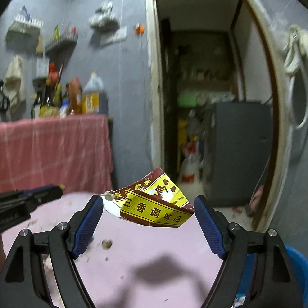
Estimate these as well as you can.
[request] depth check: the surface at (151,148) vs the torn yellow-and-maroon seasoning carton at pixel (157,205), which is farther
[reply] the surface at (151,148)
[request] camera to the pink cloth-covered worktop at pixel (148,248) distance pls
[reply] about 21.2 cm
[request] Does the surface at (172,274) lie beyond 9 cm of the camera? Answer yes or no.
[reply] yes
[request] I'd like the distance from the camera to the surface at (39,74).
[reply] about 61.4 cm
